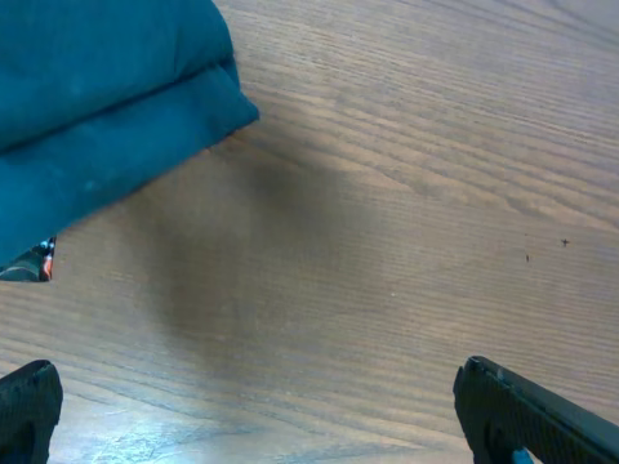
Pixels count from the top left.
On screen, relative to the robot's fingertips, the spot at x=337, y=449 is lower.
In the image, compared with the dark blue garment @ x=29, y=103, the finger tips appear lower.
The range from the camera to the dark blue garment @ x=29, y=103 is 0.198 m.
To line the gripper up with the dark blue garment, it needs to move 0.110 m to the left.
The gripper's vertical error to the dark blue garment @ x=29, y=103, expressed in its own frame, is 0.040 m up.
